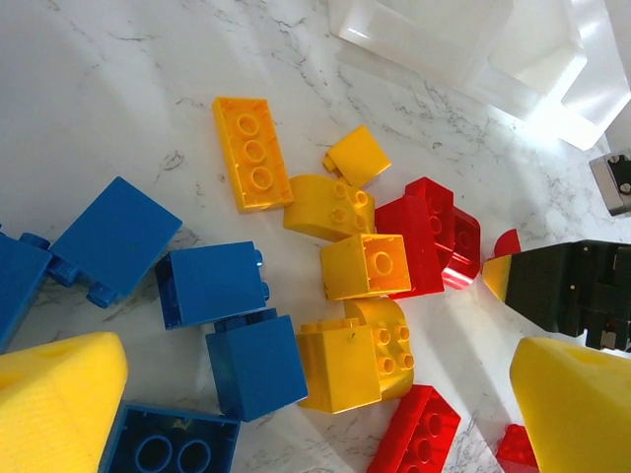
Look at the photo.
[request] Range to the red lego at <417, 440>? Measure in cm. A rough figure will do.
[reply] That's 22 centimeters.
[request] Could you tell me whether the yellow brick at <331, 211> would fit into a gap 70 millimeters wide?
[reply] Yes.
